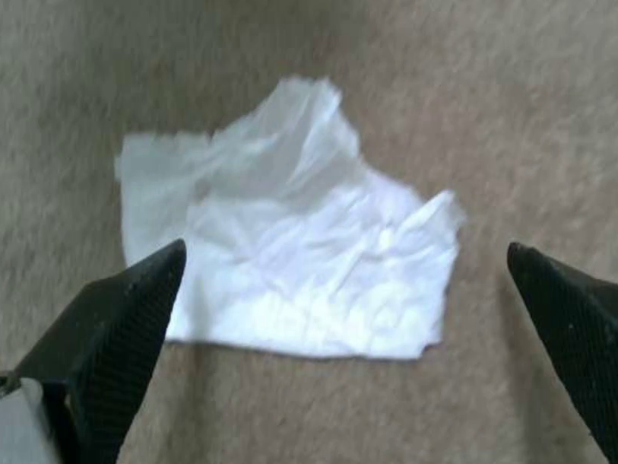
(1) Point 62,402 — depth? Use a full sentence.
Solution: Point 62,402 sits 7 cm from the camera.
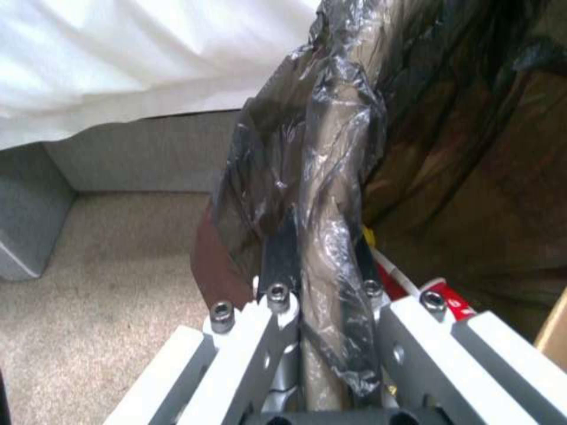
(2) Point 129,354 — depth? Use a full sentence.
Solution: Point 129,354 sits 45 cm from the camera.
